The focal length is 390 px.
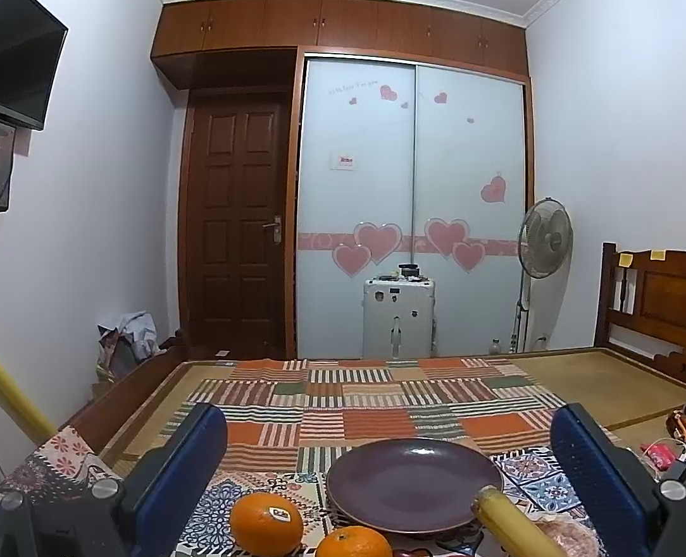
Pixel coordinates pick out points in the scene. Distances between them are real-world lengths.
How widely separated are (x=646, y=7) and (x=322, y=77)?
1.904 m

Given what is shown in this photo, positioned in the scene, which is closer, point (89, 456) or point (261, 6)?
point (89, 456)

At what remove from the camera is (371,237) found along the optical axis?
232.6cm

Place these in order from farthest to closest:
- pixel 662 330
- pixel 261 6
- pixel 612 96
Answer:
pixel 261 6
pixel 612 96
pixel 662 330

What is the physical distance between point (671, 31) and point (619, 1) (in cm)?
44.1

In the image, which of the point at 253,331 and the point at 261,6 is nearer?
the point at 261,6

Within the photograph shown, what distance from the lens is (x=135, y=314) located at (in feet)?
6.317

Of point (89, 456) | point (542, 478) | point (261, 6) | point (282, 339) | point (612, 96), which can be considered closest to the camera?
point (542, 478)

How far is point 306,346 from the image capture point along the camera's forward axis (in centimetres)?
235.5

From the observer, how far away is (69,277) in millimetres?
1490

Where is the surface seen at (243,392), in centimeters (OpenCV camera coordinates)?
(-32.1, 35.6, 117.3)

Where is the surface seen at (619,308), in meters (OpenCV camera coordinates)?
(1.285, 0.129, 1.481)

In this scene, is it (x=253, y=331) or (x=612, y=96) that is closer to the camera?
(x=612, y=96)

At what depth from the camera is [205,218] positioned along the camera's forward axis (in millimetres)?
2840

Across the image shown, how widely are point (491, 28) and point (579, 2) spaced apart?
29.39 inches

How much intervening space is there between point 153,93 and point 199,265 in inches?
53.17

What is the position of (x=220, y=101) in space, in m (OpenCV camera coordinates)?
(-1.004, -1.402, 2.768)

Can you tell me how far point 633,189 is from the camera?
1.384 metres

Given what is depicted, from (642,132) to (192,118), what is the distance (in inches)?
118.36

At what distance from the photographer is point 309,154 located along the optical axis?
2.264 metres

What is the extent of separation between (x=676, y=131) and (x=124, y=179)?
9.321ft

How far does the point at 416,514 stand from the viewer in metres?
0.338

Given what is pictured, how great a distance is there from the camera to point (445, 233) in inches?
91.91
